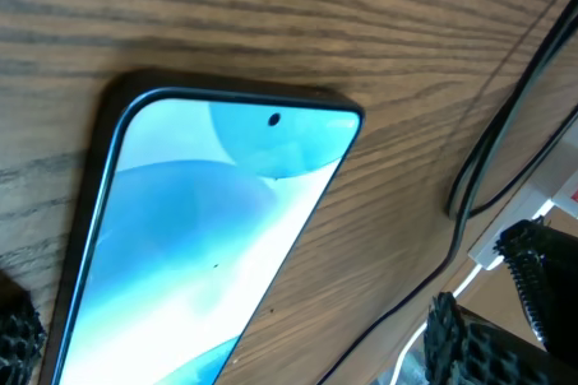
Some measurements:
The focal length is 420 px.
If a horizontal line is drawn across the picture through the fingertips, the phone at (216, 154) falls above it.
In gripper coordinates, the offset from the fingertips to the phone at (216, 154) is 3 mm left, 36 mm up and 13 mm forward.
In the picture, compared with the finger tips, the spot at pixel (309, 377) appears lower.
